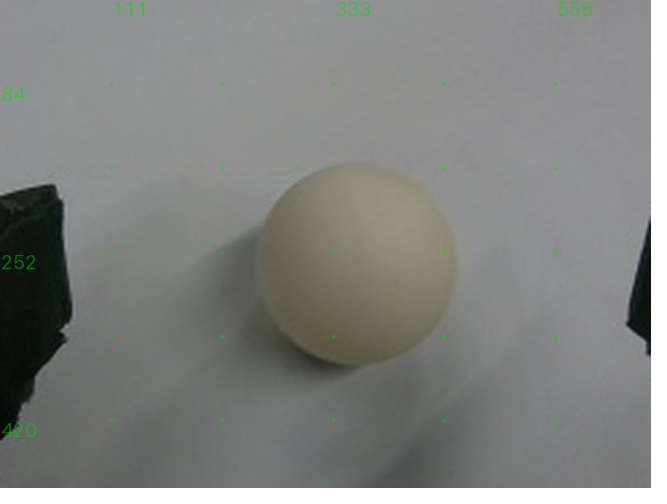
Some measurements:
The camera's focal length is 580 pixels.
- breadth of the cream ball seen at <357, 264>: 38 millimeters
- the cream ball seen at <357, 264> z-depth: 102 millimeters
